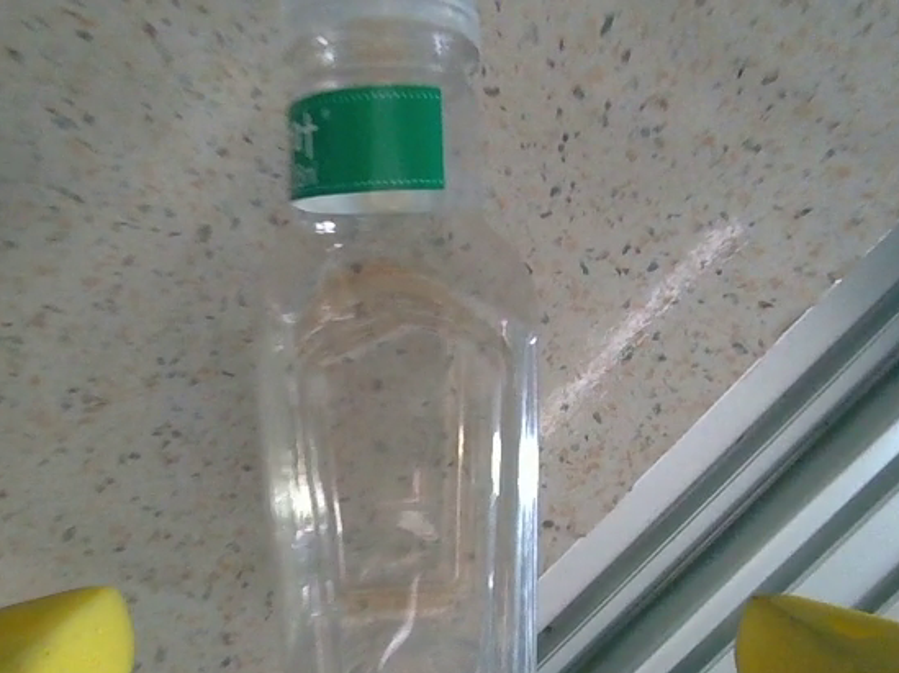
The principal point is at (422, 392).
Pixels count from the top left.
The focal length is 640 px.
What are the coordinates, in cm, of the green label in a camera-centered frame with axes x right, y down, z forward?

-1.1, -4.6, 11.6

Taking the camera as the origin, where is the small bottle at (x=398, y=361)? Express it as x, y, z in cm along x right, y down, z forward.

-0.4, -0.6, 11.8

